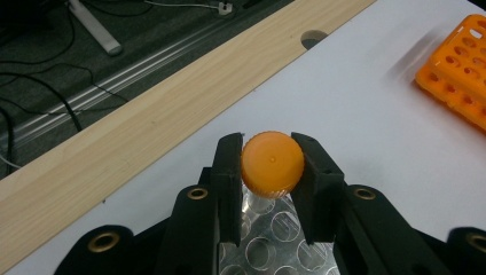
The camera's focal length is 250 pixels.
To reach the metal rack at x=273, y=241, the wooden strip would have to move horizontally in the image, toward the right.
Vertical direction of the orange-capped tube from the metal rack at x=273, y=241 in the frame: up
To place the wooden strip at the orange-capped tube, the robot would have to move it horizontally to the right in the image.
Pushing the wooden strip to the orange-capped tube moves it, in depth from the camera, closer
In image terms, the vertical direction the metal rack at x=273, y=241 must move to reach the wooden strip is up.
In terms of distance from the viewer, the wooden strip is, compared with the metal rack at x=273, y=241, farther.
